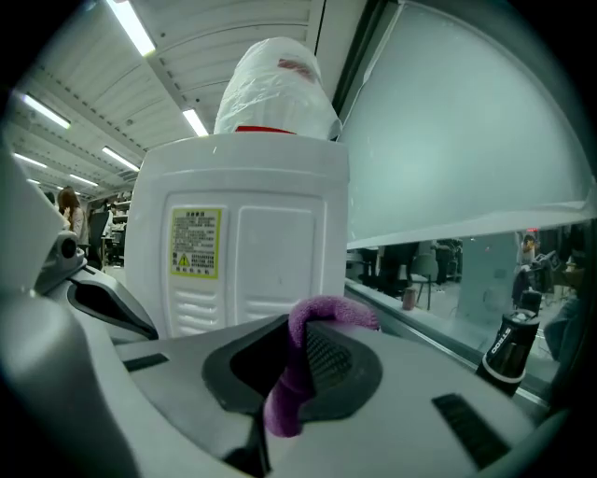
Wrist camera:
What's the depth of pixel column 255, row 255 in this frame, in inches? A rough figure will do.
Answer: 5 in
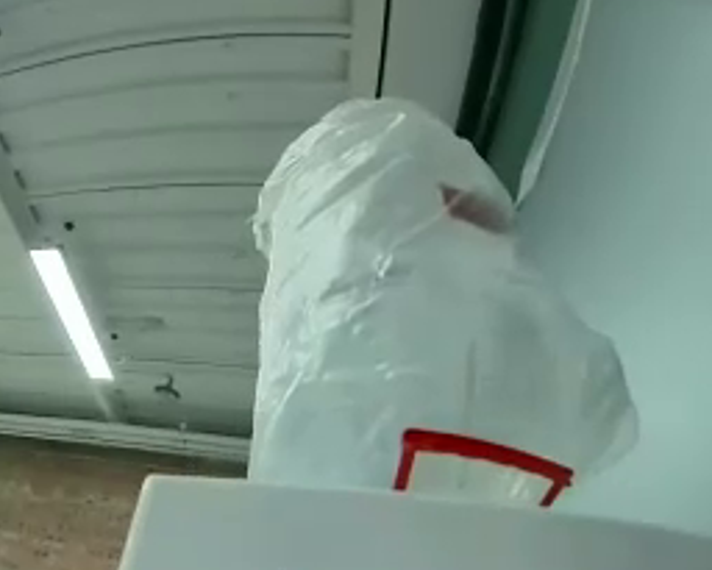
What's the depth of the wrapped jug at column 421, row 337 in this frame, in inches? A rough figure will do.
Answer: 10 in
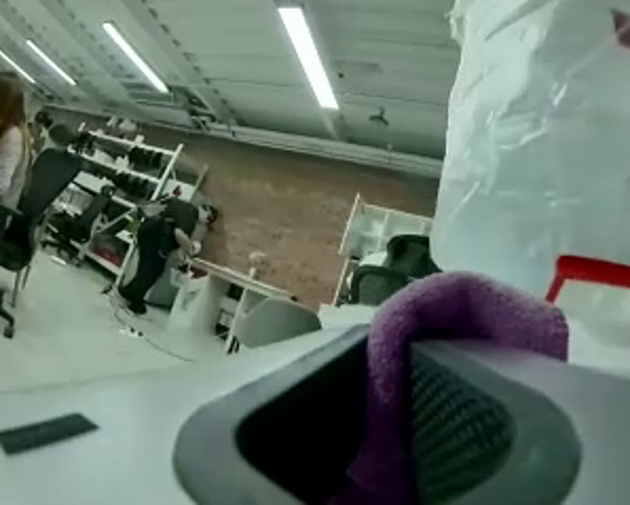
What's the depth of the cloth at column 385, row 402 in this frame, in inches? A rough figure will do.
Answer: 4 in
